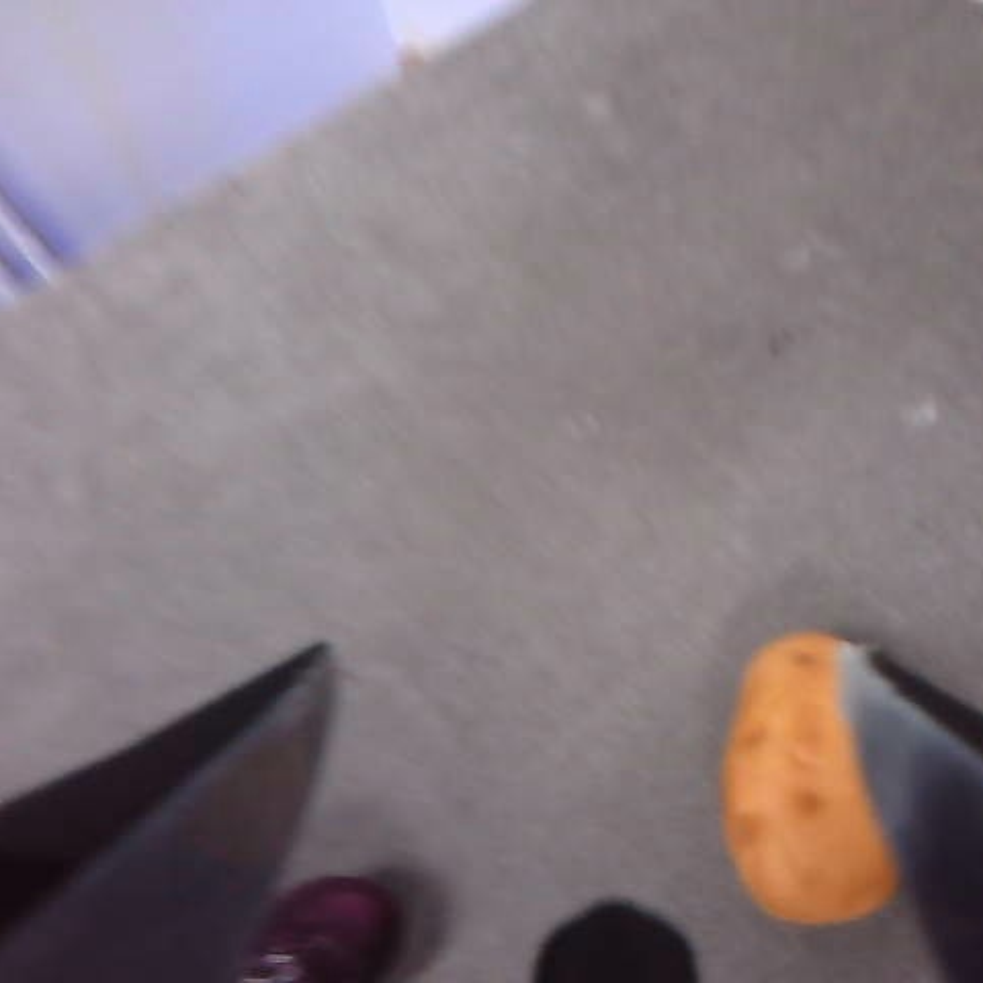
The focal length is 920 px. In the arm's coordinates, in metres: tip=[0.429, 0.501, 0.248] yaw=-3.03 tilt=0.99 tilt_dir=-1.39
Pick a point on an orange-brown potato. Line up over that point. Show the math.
Orange-brown potato: pixel (803, 787)
Where the gripper would land: (664, 941)
Offset right in the picture ≈ 0.046 m
Offset up in the picture ≈ 0.032 m
Picture right, in the arm's axes = (cos(yaw), sin(yaw)) = (cos(-3.03), sin(-3.03)) = (-0.994, -0.111)
Picture up, in the arm's axes = (-sin(yaw), cos(yaw)) = (0.111, -0.994)
Move = offset right * picture right + offset up * picture up = 0.046 * (-0.994, -0.111) + 0.032 * (0.111, -0.994) = (-0.042, -0.037) m
New position = tip + move = (0.429, 0.501) + (-0.042, -0.037) = (0.387, 0.464) m
Distance to move = sqrt((-0.042)^2 + (-0.037)^2) = 0.056 m
Lined up to begin with (within 0.02 m)? 0.056 >= 0.02, so no
